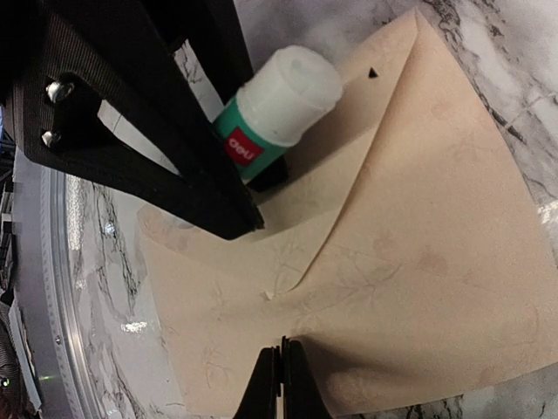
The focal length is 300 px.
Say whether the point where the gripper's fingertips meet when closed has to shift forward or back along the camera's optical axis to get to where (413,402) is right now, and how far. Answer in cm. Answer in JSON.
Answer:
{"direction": "back", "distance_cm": 2.2}

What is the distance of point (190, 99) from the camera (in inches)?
2.43

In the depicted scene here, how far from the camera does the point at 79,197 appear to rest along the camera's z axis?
8.74 inches

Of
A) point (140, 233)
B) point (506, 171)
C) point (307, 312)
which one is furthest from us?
point (140, 233)

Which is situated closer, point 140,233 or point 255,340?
point 255,340

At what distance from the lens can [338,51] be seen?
0.097 m

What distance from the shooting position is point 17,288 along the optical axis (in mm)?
460

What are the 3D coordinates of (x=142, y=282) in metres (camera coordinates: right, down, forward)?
(-0.071, 0.041, 0.152)

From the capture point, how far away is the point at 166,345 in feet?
0.449

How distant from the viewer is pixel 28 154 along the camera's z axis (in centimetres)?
7.3

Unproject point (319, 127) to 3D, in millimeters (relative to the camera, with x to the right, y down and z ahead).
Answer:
(16, -27, 98)

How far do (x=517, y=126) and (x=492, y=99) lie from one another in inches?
0.43

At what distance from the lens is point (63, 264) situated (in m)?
0.243

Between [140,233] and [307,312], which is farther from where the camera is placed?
[140,233]

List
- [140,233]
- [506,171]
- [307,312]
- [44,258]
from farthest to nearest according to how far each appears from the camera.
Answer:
[44,258] > [140,233] > [307,312] > [506,171]

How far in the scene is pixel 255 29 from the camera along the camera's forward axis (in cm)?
12.2

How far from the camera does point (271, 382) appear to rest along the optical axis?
0.227ft

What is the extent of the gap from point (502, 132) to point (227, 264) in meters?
0.106

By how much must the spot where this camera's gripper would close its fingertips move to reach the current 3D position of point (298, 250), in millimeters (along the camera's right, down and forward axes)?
(8, -37, 6)

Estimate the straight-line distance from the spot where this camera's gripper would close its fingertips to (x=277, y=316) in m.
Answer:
0.016

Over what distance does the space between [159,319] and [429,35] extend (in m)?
0.170

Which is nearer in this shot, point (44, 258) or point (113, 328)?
point (113, 328)

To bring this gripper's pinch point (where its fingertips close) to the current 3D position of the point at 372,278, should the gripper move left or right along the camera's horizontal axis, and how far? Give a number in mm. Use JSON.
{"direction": "right", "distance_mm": 29}

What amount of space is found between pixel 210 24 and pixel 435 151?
0.240 ft

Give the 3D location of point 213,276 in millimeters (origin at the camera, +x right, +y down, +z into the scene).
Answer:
(-24, 28, 121)

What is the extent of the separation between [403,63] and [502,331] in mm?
86

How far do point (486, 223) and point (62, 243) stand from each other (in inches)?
12.76
